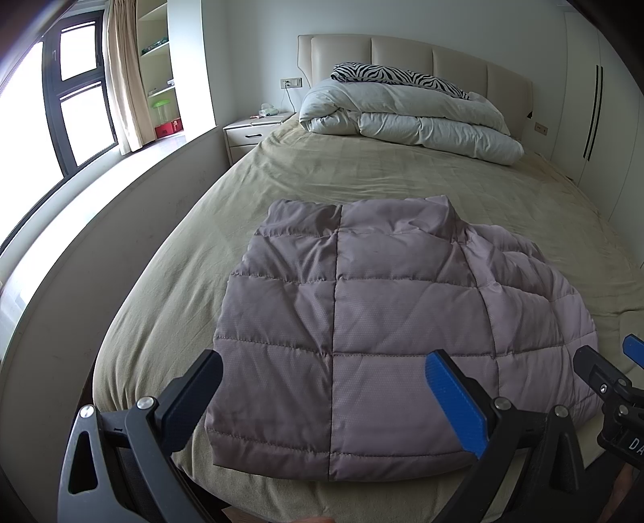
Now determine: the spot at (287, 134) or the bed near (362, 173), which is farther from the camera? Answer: The spot at (287, 134)
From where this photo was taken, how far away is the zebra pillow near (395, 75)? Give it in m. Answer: ~0.687m
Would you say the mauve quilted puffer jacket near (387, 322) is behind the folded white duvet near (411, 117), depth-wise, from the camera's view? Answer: No
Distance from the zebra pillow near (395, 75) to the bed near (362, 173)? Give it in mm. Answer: ~557mm
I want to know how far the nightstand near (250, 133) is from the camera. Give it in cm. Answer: ~146.4cm
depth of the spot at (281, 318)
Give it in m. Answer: ~0.207m
